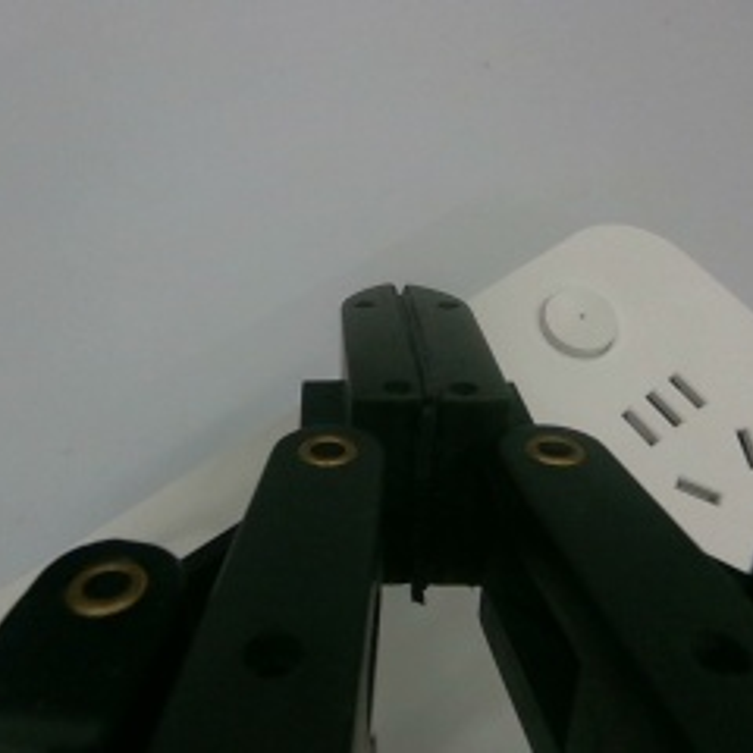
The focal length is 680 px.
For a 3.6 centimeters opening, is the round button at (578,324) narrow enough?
yes
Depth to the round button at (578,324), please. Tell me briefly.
Approximately 13.3 centimeters.
